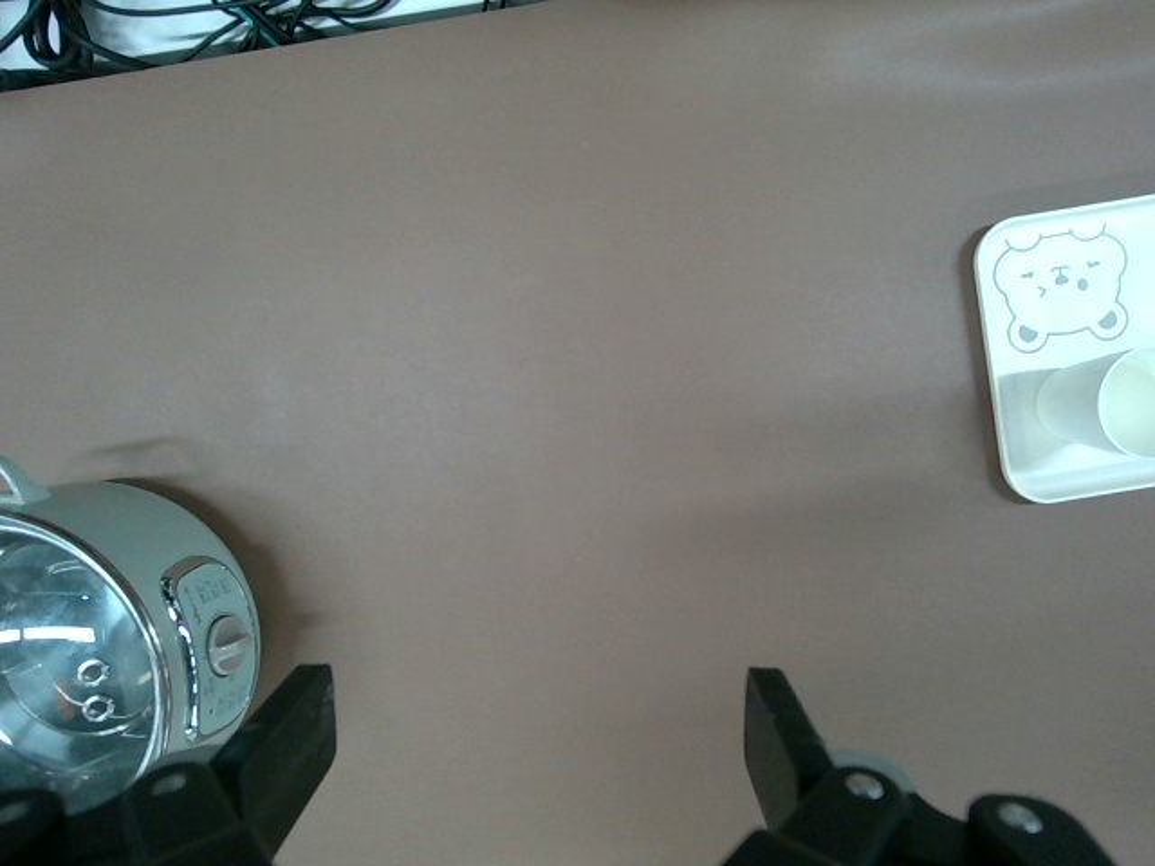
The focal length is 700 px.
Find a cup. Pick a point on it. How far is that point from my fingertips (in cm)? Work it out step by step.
Where the fingertips would meet: pixel (539, 705), depth ≈ 16.4 cm
Cup: pixel (1096, 405), depth ≈ 46.0 cm
Forward = object depth − fingertip depth = 46.0 − 16.4 = 29.6 cm
Right of the fingertips ≈ 35.1 cm
Down from the fingertips ≈ -8.6 cm
Straight-line distance = √(forward² + right² + down²) = √(29.6² + 35.1² + (-8.6)²) = 46.7 cm
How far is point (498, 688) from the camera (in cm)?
56.1
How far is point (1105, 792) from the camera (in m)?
0.55
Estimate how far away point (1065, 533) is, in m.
0.55
